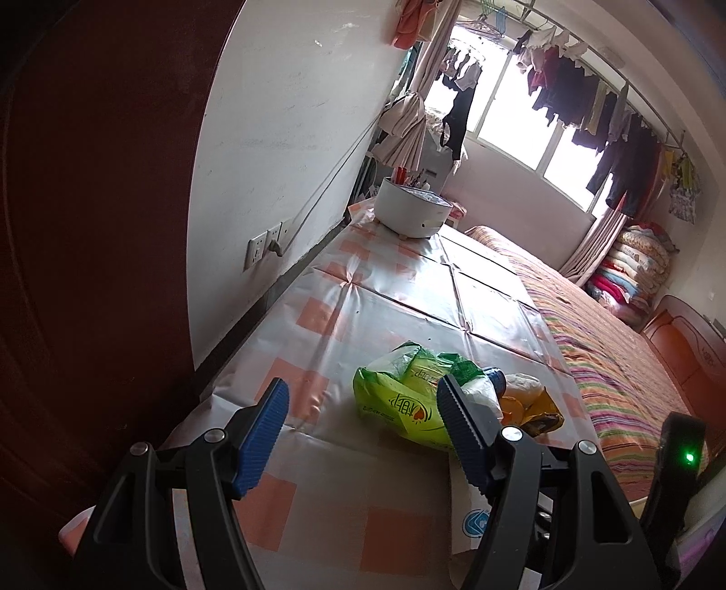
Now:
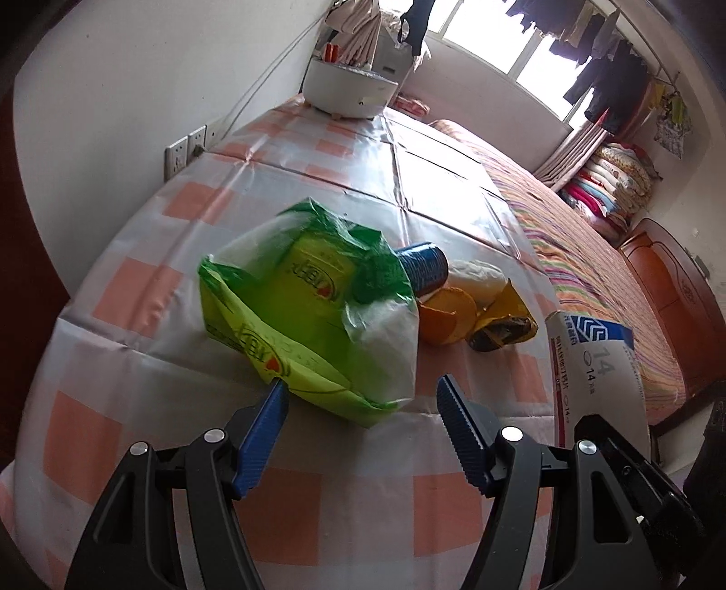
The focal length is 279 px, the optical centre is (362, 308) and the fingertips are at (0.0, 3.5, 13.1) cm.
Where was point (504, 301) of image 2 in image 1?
[541, 403]
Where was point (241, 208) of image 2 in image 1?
[357, 329]
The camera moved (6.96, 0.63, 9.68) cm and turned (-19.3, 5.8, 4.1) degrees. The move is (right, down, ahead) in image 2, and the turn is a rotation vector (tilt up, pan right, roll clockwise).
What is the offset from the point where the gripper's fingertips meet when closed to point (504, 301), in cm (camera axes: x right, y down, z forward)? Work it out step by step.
Match in image 1: (541, 403)
Lens distortion: too large to triangulate
Estimated depth ≈ 24.1 cm
Right of the camera ≈ 13.5 cm
Down from the camera ≈ -0.6 cm
Offset = (right, down, depth) − fingertips = (13.5, -0.6, 24.1) − (0.0, 3.5, 13.1) = (13.5, -4.1, 11.0) cm
Between the fingers? no
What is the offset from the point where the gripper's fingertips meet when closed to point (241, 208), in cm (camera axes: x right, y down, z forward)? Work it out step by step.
Match in image 1: (357, 329)
Lens distortion: too large to triangulate
Estimated depth ≈ 22.6 cm
Right of the camera ≈ -11.1 cm
Down from the camera ≈ -9.1 cm
Offset = (right, down, depth) − fingertips = (-11.1, -9.1, 22.6) − (0.0, 3.5, 13.1) = (-11.1, -12.6, 9.5) cm
Between the fingers? no
